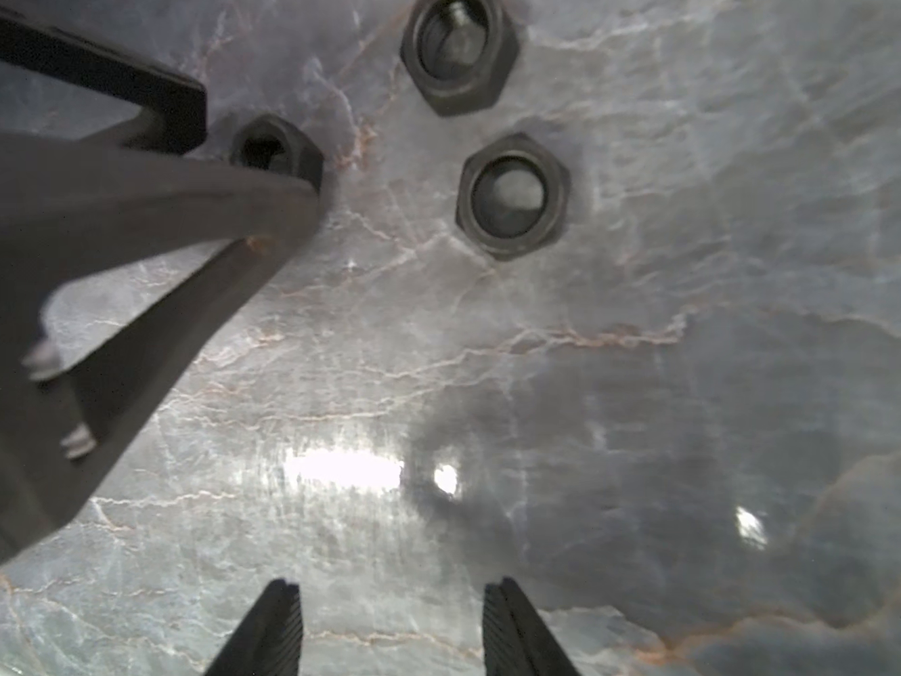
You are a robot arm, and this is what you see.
What is the projected distance from the fingertips to the black nut at column 458, row 43 along the approach direction? Reply in plain English.
Answer: The black nut at column 458, row 43 lies ahead of the gripper tips, along the gripper axis, by 5.0 cm.
how far is the black nut at column 458, row 43 off the gripper line vertically in the hand cam
Reply in plain English.
Answer: The gripper's vertical error to the black nut at column 458, row 43, expressed in its own frame, is 9.9 cm up.
Left or right: which way must the jaws travel to line up with the black nut at column 458, row 43? Reply in plain English.
Answer: With respect to the fingers, the black nut at column 458, row 43 is located on the right.
